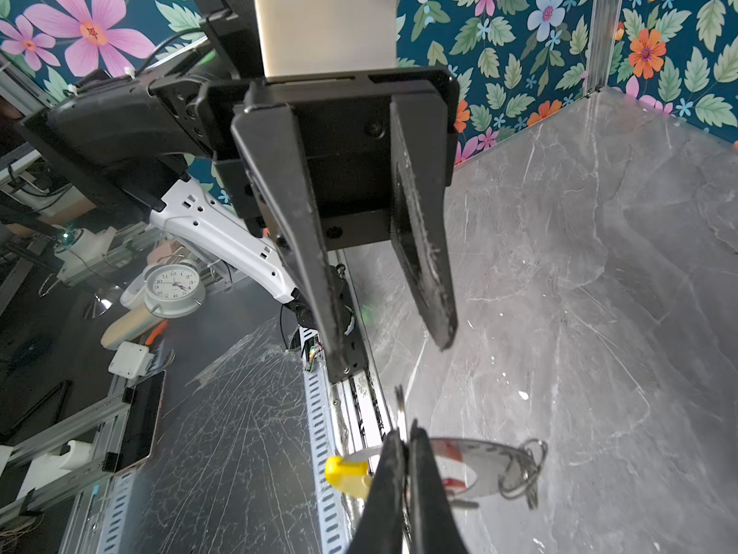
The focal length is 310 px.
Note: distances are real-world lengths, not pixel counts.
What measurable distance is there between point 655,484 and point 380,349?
0.381m

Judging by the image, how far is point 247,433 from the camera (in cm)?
55.4

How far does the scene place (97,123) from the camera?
29.1 centimetres

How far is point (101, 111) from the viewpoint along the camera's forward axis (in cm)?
27.7

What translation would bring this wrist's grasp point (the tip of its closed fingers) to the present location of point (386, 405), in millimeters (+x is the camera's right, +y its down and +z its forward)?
(21, 137, 389)

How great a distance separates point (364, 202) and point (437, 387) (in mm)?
388

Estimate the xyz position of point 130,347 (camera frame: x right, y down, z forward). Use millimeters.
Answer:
(-522, 145, 762)

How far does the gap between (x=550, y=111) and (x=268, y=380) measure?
0.891 m

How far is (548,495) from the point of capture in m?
0.346

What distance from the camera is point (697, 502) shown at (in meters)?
0.289

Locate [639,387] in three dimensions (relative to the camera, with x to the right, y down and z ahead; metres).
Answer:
(0.340, 0.131, 0.357)

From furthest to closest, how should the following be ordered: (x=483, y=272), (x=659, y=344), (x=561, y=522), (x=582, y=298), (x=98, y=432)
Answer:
(x=98, y=432)
(x=483, y=272)
(x=582, y=298)
(x=659, y=344)
(x=561, y=522)

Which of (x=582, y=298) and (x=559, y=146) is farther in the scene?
(x=559, y=146)

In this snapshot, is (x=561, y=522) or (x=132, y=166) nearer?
(x=561, y=522)

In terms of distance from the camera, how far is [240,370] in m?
0.637

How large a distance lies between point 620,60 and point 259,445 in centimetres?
103.9

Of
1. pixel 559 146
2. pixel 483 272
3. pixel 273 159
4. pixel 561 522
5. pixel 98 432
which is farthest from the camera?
pixel 98 432

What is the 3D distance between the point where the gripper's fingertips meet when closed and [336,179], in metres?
0.099

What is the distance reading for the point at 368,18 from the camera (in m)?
0.108

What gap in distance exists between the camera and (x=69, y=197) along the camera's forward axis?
74.1cm

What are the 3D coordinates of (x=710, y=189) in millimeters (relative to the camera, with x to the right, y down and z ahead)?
(562, -135, 444)

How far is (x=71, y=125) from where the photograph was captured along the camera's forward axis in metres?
0.304

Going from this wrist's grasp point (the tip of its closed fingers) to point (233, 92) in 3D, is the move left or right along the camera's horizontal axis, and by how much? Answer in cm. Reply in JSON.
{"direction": "left", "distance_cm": 5.9}

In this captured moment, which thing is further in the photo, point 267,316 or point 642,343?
point 267,316

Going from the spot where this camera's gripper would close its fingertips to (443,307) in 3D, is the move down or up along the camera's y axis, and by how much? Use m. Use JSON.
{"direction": "up", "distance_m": 0.039}

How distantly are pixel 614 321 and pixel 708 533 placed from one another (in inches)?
8.81

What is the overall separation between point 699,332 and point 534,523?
31.0cm
